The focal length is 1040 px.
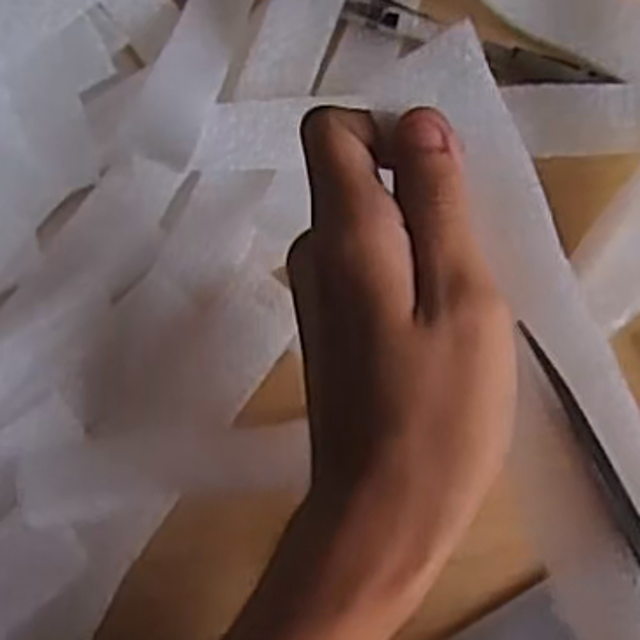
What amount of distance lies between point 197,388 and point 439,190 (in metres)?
0.118

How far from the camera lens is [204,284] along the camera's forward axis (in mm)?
366

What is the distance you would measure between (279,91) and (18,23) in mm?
102

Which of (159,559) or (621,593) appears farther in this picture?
(159,559)

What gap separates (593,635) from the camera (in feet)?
0.945

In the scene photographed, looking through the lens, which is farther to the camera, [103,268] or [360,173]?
[103,268]

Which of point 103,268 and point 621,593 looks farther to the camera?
point 103,268

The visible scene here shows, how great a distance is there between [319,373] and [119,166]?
13.0 centimetres

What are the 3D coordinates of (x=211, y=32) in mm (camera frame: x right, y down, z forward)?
(-42, -112, 396)

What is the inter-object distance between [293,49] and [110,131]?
0.250 ft

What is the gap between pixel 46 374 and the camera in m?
0.342

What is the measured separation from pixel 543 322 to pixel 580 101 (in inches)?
5.47

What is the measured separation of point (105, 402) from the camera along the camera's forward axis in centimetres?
34.8

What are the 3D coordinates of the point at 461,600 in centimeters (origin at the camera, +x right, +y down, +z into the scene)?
(4.4, 8.9, 34.6)

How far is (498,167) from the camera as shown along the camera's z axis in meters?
0.290

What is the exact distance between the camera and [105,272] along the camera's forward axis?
360 mm

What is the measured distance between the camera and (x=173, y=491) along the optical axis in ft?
1.136

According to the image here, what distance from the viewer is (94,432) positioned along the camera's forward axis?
345 mm

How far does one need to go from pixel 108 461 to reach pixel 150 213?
0.296ft

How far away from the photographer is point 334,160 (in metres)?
0.288

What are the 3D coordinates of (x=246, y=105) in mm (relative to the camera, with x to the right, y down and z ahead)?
(-27, -79, 378)
